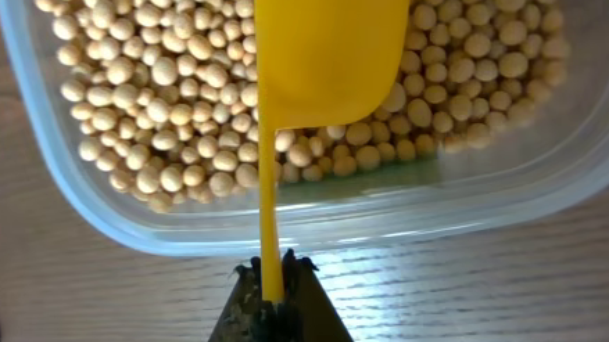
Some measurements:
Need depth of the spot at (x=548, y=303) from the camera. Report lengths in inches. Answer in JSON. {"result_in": 7}
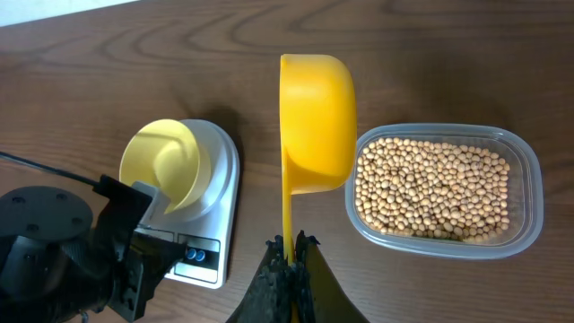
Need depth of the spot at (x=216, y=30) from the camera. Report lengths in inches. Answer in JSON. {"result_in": 19}
